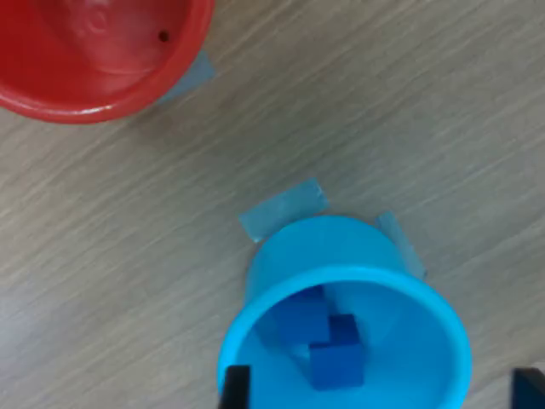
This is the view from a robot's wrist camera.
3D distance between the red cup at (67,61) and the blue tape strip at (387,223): 17 centimetres.
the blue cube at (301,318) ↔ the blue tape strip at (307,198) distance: 6 centimetres.
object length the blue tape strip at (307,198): 4 centimetres.
